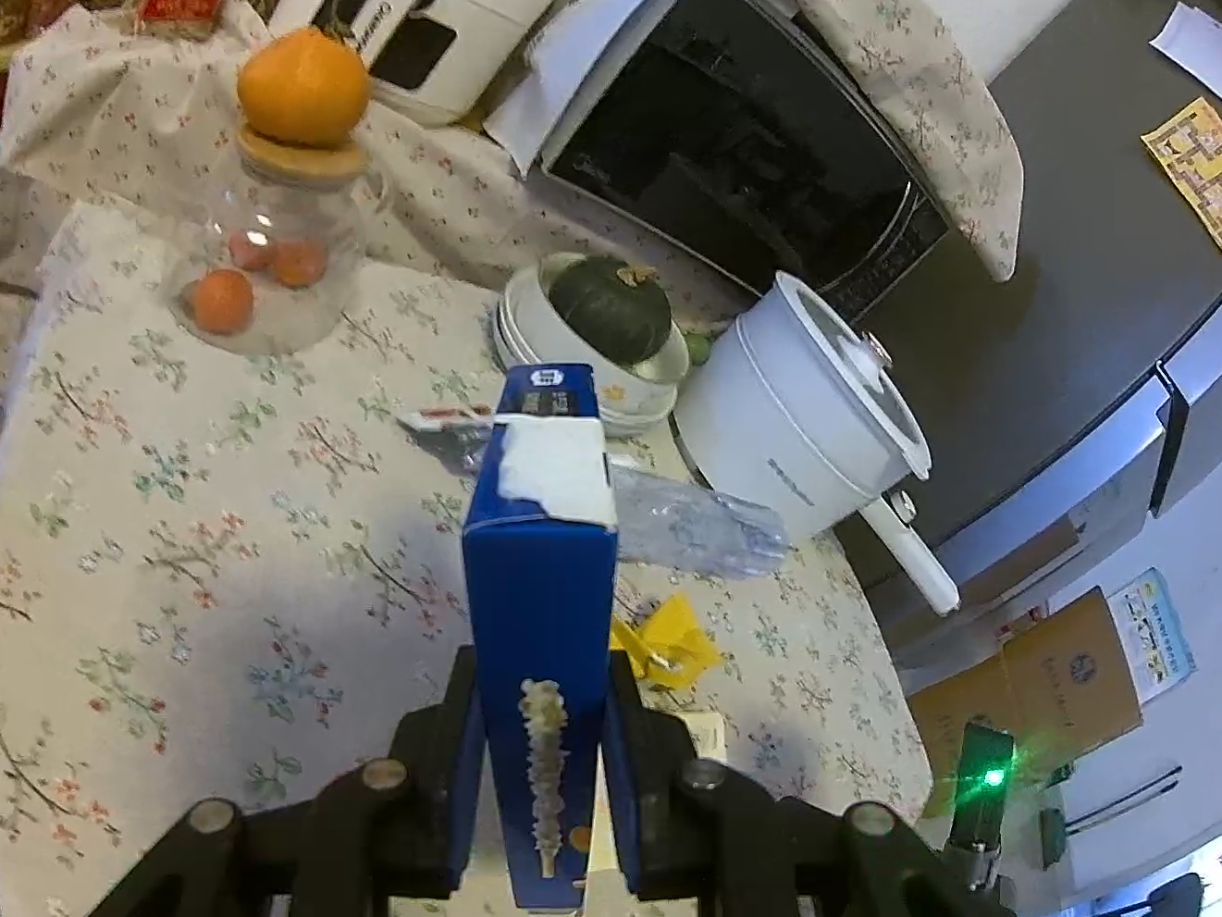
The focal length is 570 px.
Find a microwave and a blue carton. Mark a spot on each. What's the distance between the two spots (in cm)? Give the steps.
Microwave: pixel (716, 123), depth ≈ 39.0 cm
Blue carton: pixel (542, 515), depth ≈ 8.3 cm
Offset in the image plane ≈ 38.1 cm
Depth offset = 39.0 - 8.3 = 30.7 cm
Distance = √(offset in the image plane² + depth offset²) = √(38.1² + 30.7²) = 48.9 cm
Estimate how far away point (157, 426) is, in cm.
25.4
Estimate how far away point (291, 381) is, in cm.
32.3
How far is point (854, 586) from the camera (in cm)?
61.0
